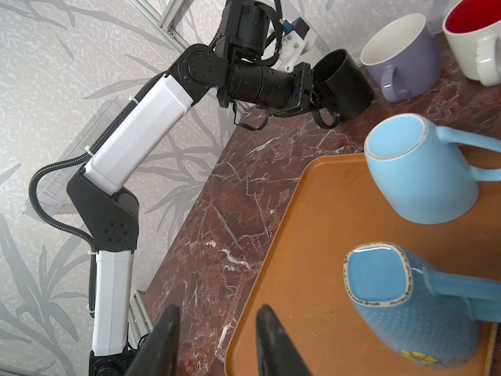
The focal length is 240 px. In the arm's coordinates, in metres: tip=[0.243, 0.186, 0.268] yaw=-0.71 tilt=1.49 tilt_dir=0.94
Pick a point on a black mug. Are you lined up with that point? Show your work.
Black mug: at (342, 83)
Where the gripper would land if lowered straight down: below the picture
Gap right in the picture ~ 0.149 m
Gap up in the picture ~ 0.385 m
Picture right, in the arm's axes = (cos(yaw), sin(yaw)) = (cos(-0.71), sin(-0.71)) = (0.758, -0.652)
Picture up, in the arm's axes = (-sin(yaw), cos(yaw)) = (0.652, 0.758)
Move = gap right * picture right + gap up * picture up = 0.149 * (0.758, -0.652) + 0.385 * (0.652, 0.758) = (0.364, 0.195) m
New position = tip + move = (0.243, 0.186) + (0.364, 0.195) = (0.607, 0.381) m
Distance to move = sqrt(0.364**2 + 0.195**2) = 0.413 m
Lined up (within 0.02 m)? 0.413 >= 0.02, so no
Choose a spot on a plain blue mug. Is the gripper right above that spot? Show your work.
Plain blue mug: at (423, 175)
Where the gripper would land if lowered straight down: below the picture
Gap right in the picture ~ 0.116 m
Gap up in the picture ~ 0.146 m
Picture right, in the arm's axes = (cos(yaw), sin(yaw)) = (cos(-0.71), sin(-0.71)) = (0.758, -0.652)
Picture up, in the arm's axes = (-sin(yaw), cos(yaw)) = (0.652, 0.758)
Move = gap right * picture right + gap up * picture up = 0.116 * (0.758, -0.652) + 0.146 * (0.652, 0.758) = (0.183, 0.035) m
New position = tip + move = (0.243, 0.186) + (0.183, 0.035) = (0.426, 0.221) m
Distance to move = sqrt(0.183**2 + 0.035**2) = 0.186 m
Lined up (within 0.02 m)? 0.186 >= 0.02, so no
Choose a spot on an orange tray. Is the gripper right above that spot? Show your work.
Orange tray: at (339, 215)
Where the gripper would land if lowered straight down: below the picture
Gap right in the picture ~ 0.019 m
Gap up in the picture ~ 0.228 m
Picture right, in the arm's axes = (cos(yaw), sin(yaw)) = (cos(-0.71), sin(-0.71)) = (0.758, -0.652)
Picture up, in the arm's axes = (-sin(yaw), cos(yaw)) = (0.652, 0.758)
Move = gap right * picture right + gap up * picture up = 0.019 * (0.758, -0.652) + 0.228 * (0.652, 0.758) = (0.163, 0.160) m
New position = tip + move = (0.243, 0.186) + (0.163, 0.160) = (0.406, 0.346) m
Distance to move = sqrt(0.163**2 + 0.160**2) = 0.228 m
Lined up (within 0.02 m)? 0.228 >= 0.02, so no
